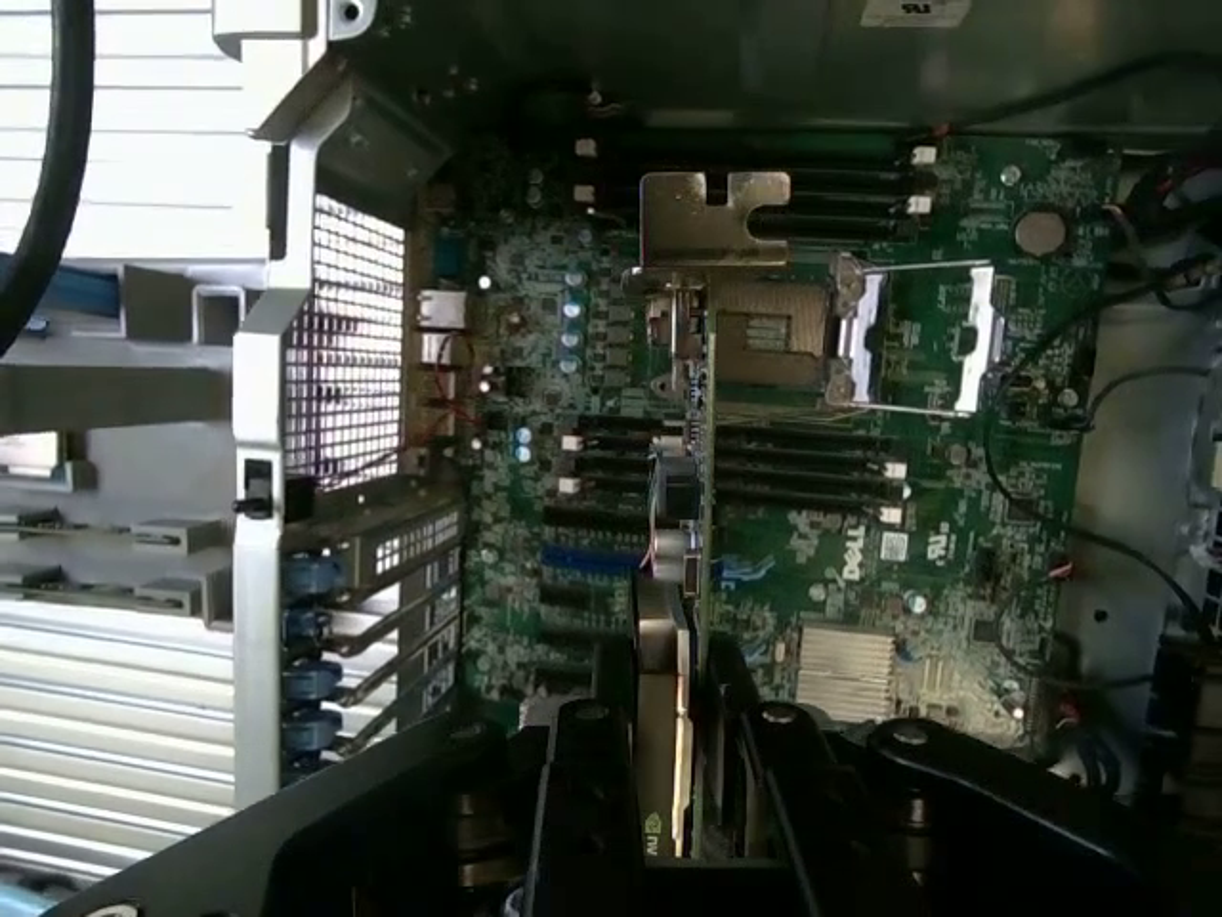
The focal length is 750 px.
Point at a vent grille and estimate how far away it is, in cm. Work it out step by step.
Pixel: (346, 339)
Edge pixels: (342, 486), (348, 207)
Apparent size = √((348 − 342)² + (486 − 207)²) = 279 px
Actual size ≈ 10.8 cm
Distance = focal length × actual size / apparent size = 750 × 10.8 / 279 = 29.0 cm
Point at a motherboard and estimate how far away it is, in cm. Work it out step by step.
Pixel: (881, 587)
Edge pixels: (420, 414), (1078, 445)
Apparent size = √((1078 − 420)² + (445 − 414)²) = 659 px
Actual size ≈ 30.3 cm
Distance = focal length × actual size / apparent size = 750 × 30.3 / 659 = 34.5 cm
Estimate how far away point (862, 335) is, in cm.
33.1
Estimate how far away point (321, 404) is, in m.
0.279
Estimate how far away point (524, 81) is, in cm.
30.9
